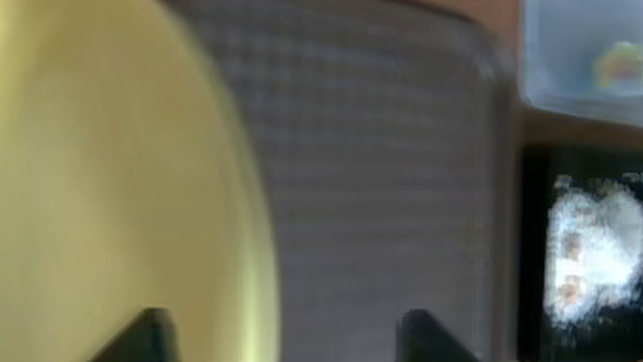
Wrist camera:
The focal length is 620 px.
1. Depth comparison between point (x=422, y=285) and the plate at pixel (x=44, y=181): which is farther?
Point (x=422, y=285)
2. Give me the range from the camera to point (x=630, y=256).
0.636 metres
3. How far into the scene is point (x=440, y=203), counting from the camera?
0.453 metres
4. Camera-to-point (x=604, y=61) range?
0.569 metres
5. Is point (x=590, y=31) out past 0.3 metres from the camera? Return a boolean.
True
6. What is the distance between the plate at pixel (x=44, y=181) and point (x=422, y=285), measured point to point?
0.302 metres
